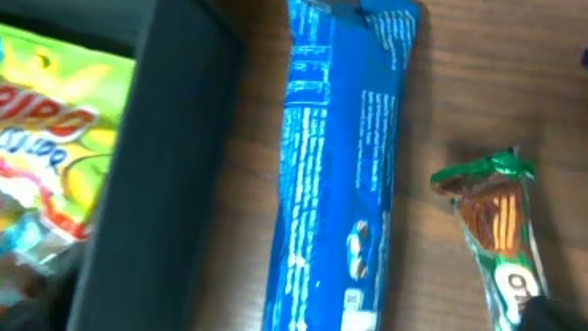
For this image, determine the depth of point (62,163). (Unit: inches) The depth is 9.0 in.
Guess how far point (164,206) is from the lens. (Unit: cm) Point (164,206) sits about 20.0 cm away.
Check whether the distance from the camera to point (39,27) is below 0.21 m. No
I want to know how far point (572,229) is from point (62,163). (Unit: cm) Around 21.4 cm, point to point.
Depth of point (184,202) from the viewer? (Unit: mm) 216 mm.
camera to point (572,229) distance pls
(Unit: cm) Around 20.4 cm.
